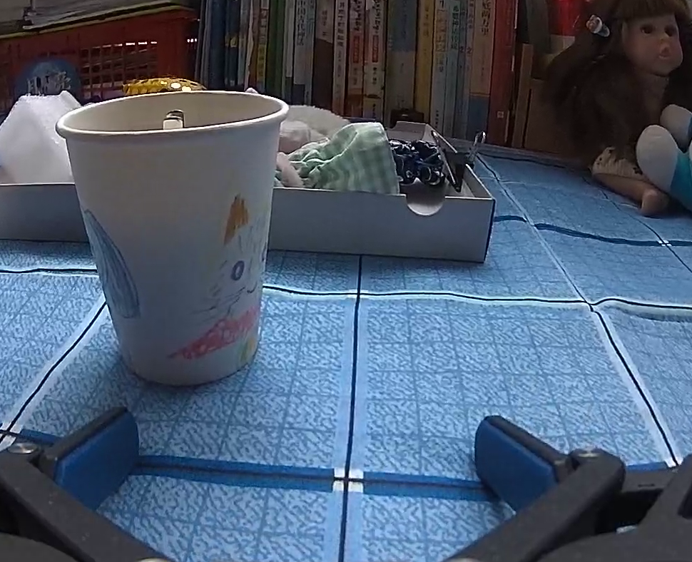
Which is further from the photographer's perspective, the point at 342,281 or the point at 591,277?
the point at 591,277

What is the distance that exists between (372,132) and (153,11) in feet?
1.289

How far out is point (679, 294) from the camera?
263 mm

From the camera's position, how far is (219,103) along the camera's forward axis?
0.624ft

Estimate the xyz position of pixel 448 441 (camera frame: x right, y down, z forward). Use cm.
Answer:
(3.2, 5.0, 15.9)

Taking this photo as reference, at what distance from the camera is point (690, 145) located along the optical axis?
1.318 ft

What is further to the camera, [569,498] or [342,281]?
[342,281]

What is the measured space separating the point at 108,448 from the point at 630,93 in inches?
20.74

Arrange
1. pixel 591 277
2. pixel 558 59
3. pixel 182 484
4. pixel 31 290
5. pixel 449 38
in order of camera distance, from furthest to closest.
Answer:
1. pixel 449 38
2. pixel 558 59
3. pixel 591 277
4. pixel 31 290
5. pixel 182 484

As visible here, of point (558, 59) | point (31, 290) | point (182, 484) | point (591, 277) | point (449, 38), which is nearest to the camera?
point (182, 484)

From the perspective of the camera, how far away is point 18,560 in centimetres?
4.9

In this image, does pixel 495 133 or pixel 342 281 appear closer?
pixel 342 281

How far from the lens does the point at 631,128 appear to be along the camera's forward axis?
1.466ft

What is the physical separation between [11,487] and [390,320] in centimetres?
16.9

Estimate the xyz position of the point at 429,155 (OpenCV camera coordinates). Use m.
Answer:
(0.058, -0.086, 0.357)

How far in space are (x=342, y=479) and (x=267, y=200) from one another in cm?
8.9

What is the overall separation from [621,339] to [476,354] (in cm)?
7.5

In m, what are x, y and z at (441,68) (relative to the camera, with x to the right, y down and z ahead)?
(0.115, -0.250, 0.586)

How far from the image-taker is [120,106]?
0.179 metres

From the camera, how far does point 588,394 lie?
0.592 ft

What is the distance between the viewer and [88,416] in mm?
156

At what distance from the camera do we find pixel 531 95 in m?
0.551

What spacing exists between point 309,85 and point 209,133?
0.494 metres
